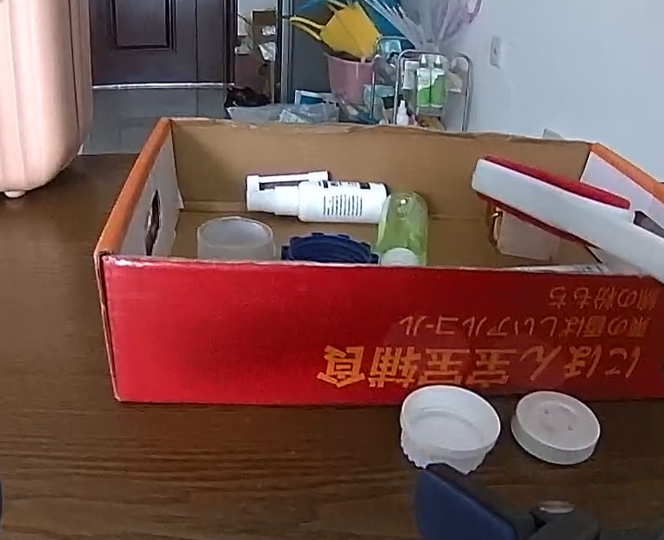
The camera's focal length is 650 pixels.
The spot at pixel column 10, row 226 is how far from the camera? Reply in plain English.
Roughly 16.8 in.
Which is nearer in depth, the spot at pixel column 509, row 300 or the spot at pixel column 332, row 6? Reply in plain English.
That's the spot at pixel column 509, row 300.
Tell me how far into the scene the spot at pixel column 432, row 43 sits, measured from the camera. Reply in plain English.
Its depth is about 92.0 in.
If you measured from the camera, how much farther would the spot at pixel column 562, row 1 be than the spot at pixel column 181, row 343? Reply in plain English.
About 46.4 in further away.
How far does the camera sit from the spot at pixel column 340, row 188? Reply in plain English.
Approximately 17.7 in.
